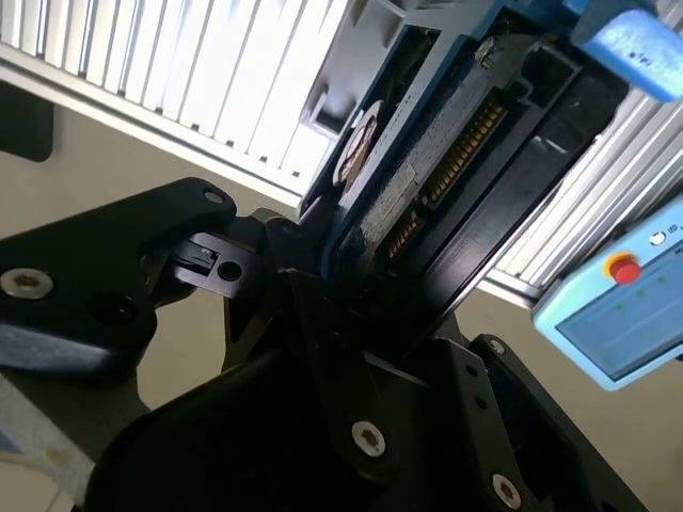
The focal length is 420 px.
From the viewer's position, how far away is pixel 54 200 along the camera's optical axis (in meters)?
1.355

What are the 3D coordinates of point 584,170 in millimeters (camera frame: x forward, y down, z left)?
(481, -103, -279)

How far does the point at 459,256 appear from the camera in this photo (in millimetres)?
94

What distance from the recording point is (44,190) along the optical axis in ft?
4.398

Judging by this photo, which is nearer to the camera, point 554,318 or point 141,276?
point 141,276

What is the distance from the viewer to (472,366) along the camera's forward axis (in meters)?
0.097

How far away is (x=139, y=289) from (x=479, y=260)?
6.8cm

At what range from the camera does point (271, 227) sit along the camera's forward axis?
0.371 ft

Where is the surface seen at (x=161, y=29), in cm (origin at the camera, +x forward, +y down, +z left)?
(40.9, -22.6, 17.7)

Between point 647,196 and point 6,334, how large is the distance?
1.996 ft

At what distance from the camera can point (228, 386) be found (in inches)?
2.70

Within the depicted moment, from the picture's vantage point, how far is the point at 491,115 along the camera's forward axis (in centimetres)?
8.6

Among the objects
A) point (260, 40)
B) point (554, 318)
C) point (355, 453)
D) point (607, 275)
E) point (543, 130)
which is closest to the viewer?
point (355, 453)

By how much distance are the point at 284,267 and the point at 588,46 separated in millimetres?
72

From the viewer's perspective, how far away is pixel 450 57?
10.6cm

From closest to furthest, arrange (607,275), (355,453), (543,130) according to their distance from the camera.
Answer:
(355,453), (543,130), (607,275)

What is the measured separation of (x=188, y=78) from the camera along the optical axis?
43.2 cm

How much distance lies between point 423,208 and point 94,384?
0.072 m

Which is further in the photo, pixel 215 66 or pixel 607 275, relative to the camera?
pixel 607 275

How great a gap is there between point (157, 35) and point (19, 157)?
3.791 feet

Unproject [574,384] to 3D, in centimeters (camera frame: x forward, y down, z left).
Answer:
(177.2, 53.0, -98.7)

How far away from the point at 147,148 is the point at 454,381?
1.364 meters

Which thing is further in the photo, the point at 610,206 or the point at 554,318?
the point at 554,318
